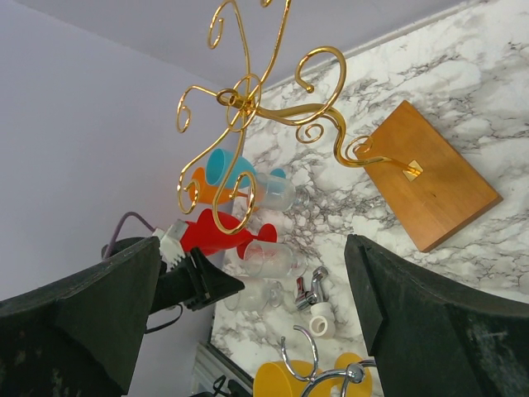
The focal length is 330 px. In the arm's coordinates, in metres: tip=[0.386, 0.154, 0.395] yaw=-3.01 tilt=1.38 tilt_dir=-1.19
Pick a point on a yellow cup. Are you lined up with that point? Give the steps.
Yellow cup: at (274, 380)
Spot straight below the gripper: (524, 293)
Offset right in the image ≈ -0.281 m
Offset up in the image ≈ -0.100 m
Image right, in the arm's axes = (cos(yaw), sin(yaw)) = (cos(-3.01), sin(-3.01)) = (-0.991, -0.131)
Image up, in the arm's axes = (-sin(yaw), cos(yaw)) = (0.131, -0.991)
Move = offset right × image right + offset up × image up = -0.281 × (-0.991, -0.131) + (-0.100) × (0.131, -0.991) = (0.265, 0.136) m
New position = tip + move = (0.386, 0.154) + (0.265, 0.136) = (0.651, 0.290) m
Length of the move = √(0.265² + 0.136²) = 0.298 m
Lined up (within 0.02 m)? 0.298 ≥ 0.02, so no
